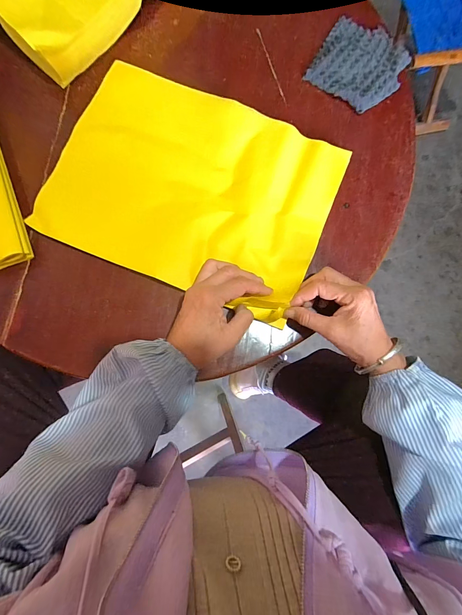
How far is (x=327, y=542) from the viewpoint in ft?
0.662

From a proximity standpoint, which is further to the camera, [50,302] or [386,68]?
[386,68]

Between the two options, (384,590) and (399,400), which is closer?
(384,590)

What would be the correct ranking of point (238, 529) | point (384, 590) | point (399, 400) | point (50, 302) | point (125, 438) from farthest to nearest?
point (50, 302), point (399, 400), point (125, 438), point (238, 529), point (384, 590)

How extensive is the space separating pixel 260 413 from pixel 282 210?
65.6cm

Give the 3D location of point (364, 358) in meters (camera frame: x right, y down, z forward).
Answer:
(0.151, 0.058, 0.329)

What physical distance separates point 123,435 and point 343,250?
1.159ft

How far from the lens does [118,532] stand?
0.197 m

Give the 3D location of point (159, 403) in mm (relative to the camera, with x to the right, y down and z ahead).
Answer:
(-71, 96, 289)

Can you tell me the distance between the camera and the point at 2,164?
378 millimetres

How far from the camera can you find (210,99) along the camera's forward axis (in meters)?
0.399

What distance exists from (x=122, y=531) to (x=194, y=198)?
14.22 inches

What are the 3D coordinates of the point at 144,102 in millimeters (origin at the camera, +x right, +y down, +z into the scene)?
(-119, -280, 397)

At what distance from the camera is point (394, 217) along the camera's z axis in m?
0.417

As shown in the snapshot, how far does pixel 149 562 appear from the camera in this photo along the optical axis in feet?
0.592

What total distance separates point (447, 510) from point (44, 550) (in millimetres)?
352

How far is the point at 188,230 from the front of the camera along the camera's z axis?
0.390m

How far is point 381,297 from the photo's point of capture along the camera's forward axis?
94.7 centimetres

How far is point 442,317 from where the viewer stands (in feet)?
3.094

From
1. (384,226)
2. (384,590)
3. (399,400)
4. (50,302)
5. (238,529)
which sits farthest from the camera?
(384,226)

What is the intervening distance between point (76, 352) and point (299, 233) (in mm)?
325

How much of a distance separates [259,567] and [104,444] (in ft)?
0.527

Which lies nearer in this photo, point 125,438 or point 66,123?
point 125,438
